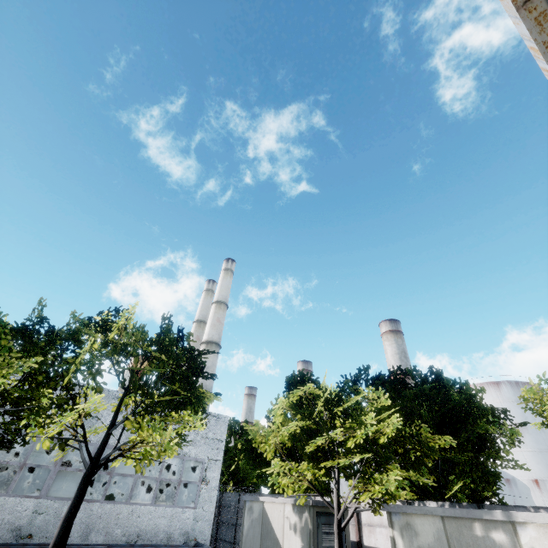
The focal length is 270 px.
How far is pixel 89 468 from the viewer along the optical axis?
10.3 m

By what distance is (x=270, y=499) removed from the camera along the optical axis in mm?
13070

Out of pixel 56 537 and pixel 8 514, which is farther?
pixel 8 514

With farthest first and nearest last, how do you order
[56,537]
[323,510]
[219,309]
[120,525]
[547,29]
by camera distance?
[219,309] > [120,525] > [323,510] > [56,537] > [547,29]

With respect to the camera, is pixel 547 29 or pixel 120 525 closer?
pixel 547 29

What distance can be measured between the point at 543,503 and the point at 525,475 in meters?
5.15

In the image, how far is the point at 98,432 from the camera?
11.9 metres

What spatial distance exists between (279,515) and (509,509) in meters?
8.78

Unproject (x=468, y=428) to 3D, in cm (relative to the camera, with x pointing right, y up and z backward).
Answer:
(843, -669, -1185)

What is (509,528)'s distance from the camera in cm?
653

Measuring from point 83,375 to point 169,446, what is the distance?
4.25m

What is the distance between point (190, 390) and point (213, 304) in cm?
2732

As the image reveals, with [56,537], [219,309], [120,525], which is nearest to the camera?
[56,537]

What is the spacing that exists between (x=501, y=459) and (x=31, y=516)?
21.9m

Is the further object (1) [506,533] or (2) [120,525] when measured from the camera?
(2) [120,525]

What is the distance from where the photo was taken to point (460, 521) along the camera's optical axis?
7.30 metres

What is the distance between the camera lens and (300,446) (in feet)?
31.2

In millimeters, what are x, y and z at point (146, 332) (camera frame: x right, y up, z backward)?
(-6044, -2788, -13023)

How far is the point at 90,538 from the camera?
13414 mm

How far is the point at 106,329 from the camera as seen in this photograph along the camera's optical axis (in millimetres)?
12094

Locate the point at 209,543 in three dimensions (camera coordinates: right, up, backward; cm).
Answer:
(-377, -1569, -1596)

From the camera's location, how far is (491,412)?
13562 millimetres

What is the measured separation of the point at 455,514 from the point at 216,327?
31356 mm
